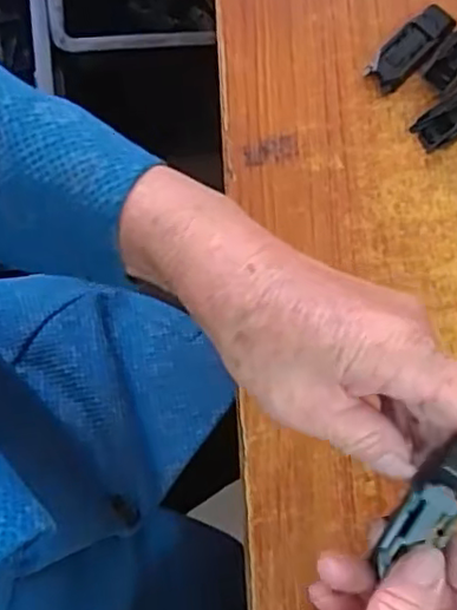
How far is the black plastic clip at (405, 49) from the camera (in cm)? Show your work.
Endpoints: (375, 83), (447, 12)
Actual span: about 6.2 cm
Span in pixels = sqrt((447 - 375)^2 + (83 - 12)^2) = 101 px
Focal length: about 690 px
Depth = focal length * actual span / span in pixels = 690 * 6.2 / 101 = 42.4 cm
